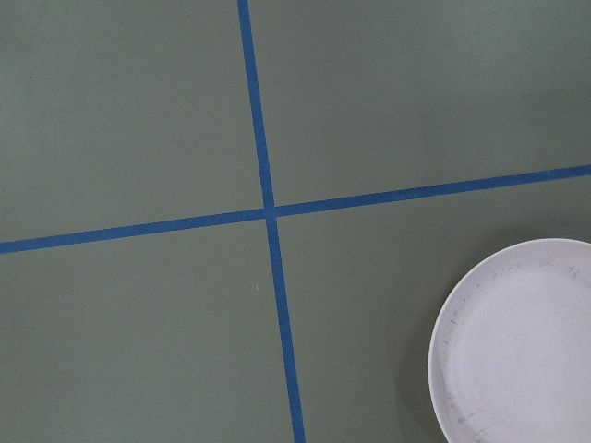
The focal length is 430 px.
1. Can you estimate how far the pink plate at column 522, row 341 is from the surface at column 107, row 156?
0.417 m
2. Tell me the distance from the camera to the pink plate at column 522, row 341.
0.392 m
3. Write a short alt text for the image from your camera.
A pale round plate sits at the lower right of a grey surface crossed by blue lines.
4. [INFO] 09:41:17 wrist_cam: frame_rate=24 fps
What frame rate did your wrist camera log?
The log gives a frame rate of 24 fps.
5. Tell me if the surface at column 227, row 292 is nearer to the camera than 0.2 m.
Nope
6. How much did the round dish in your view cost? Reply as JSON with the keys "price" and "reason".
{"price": null, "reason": "The price can't be told from the photo."}
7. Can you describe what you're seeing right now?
I see a grey surface divided by two crossing blue lines, with part of a pale, pinkish-white plate at the lower right.
